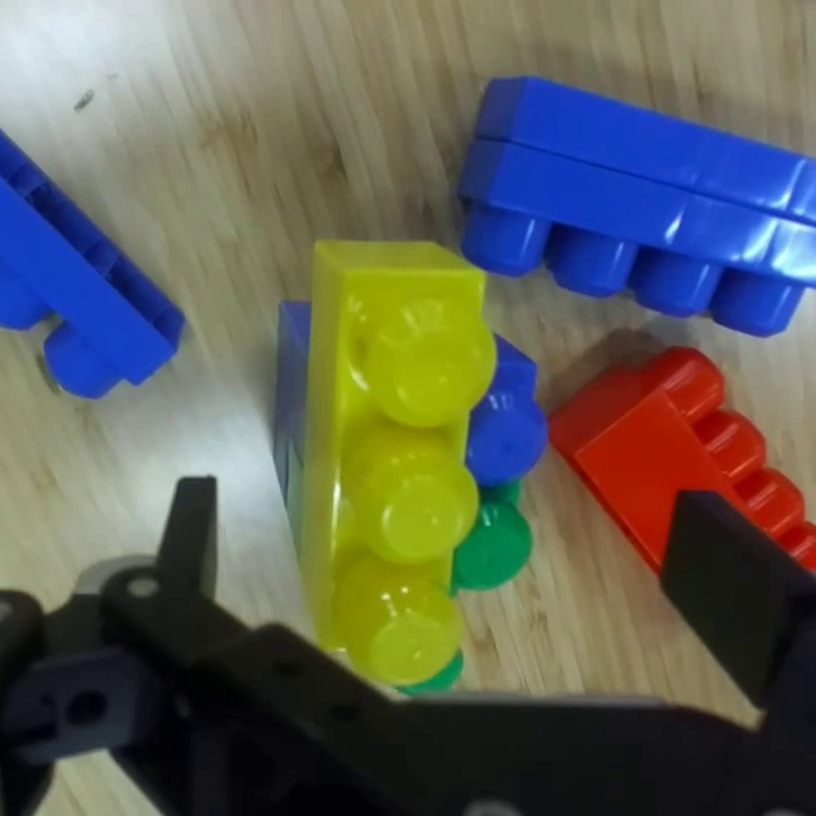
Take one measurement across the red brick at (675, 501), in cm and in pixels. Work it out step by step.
True size: about 6.0 cm
Edges: (624, 536), (765, 441)
Apparent size = sqrt((765 - 624)^2 + (536 - 441)^2) = 170 px
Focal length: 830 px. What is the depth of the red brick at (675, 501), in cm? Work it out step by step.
Distance = focal length * true size / apparent size = 830 * 6.0 / 170 = 29.3 cm
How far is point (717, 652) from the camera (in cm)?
14.2
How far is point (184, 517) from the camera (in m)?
0.14
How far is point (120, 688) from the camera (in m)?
0.11
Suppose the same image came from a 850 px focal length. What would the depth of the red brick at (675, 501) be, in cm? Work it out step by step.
Distance = focal length * true size / apparent size = 850 * 6.0 / 170 = 30.0 cm
